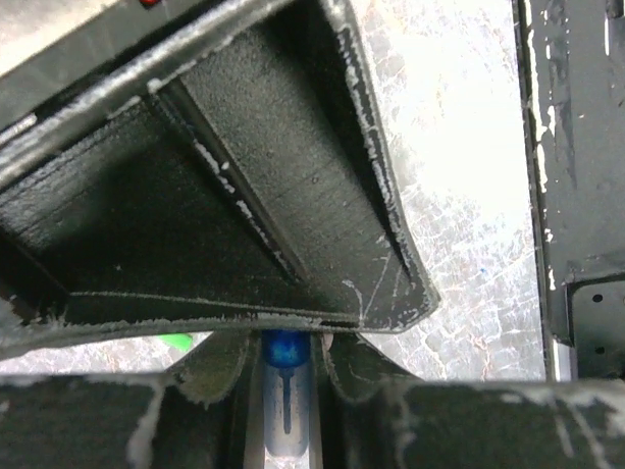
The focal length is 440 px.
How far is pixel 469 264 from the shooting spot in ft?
1.005

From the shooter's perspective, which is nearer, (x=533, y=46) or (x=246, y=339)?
(x=246, y=339)

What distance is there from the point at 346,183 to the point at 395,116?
0.721 ft

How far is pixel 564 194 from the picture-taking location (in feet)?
0.924

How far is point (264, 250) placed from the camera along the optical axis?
0.252 ft

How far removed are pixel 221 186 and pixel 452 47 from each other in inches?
9.47

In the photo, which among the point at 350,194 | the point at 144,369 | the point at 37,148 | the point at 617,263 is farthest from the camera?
the point at 144,369

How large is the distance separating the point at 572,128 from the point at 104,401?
11.86 inches

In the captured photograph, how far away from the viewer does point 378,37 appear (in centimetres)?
26.7

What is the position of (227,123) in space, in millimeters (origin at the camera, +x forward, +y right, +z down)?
(65, -13, -16)

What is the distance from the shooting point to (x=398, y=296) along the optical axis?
0.301 feet

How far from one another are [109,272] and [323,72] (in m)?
0.046

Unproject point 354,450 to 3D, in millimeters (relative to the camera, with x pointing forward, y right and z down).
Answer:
(53, 5, 26)

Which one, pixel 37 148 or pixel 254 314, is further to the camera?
pixel 254 314

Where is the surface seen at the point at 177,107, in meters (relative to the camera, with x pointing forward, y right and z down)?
(0.061, -0.019, -0.018)

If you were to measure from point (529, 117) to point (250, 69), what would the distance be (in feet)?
0.837

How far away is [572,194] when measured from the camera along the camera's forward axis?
0.281 metres

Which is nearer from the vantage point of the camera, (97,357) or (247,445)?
(247,445)

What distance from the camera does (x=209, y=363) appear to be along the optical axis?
8.1 centimetres

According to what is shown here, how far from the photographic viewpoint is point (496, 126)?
27.5 centimetres

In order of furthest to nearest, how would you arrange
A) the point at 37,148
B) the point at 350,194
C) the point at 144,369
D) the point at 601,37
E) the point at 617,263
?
the point at 144,369
the point at 617,263
the point at 601,37
the point at 350,194
the point at 37,148

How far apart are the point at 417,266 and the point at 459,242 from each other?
22.5cm

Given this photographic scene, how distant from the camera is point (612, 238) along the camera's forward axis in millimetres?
285
